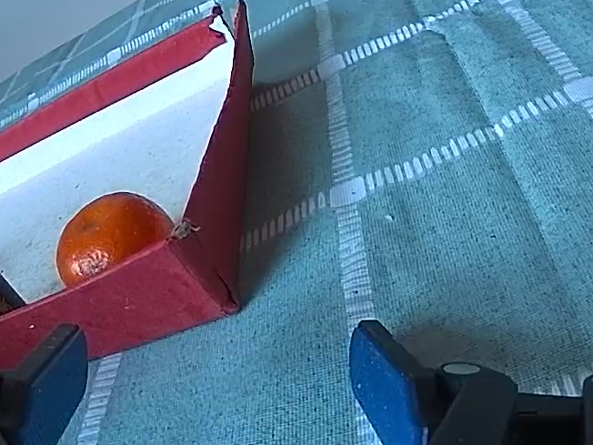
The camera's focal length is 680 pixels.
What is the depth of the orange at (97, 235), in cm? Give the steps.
Actual size ≈ 4.2 cm
Edges: (56, 258), (156, 204)
Size in the image = √((156 − 56)² + (258 − 204)²) = 114 px
Depth = focal length × actual size ÷ size in the image = 680 × 4.2 ÷ 114 = 25.1 cm
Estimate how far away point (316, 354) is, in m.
0.18
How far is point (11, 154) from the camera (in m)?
0.41
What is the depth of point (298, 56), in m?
0.35
